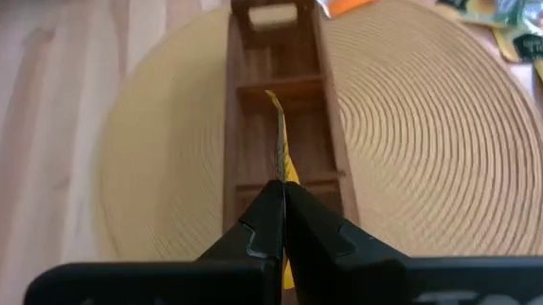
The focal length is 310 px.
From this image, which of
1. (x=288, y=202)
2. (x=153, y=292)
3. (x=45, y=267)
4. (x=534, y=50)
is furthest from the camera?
(x=534, y=50)

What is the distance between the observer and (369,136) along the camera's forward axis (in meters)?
0.252

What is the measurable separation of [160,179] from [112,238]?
56 mm

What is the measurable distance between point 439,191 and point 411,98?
83mm

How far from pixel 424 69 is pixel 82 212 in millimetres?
314

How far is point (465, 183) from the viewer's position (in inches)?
9.01

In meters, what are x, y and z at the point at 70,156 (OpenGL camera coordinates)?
(-0.180, -0.004, -0.266)

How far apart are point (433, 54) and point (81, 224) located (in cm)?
33.6

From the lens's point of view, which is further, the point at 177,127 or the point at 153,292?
the point at 177,127

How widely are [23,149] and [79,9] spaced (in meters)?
0.196

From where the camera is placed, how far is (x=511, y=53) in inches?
10.99

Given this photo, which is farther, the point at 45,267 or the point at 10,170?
the point at 10,170

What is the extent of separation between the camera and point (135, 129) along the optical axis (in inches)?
10.75

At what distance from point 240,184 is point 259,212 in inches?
4.69

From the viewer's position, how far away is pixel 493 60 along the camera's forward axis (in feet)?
0.908

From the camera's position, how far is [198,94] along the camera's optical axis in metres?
0.285

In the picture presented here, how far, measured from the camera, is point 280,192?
0.094m

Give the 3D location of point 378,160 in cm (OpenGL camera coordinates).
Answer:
(8.2, -0.6, -24.2)

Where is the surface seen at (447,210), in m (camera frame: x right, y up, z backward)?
(0.123, -0.041, -0.220)

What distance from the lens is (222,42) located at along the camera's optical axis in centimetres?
31.4

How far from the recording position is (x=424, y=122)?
0.254m

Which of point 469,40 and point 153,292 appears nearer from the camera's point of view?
point 153,292

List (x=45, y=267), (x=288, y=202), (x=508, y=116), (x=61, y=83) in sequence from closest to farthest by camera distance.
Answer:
(x=288, y=202) → (x=45, y=267) → (x=508, y=116) → (x=61, y=83)
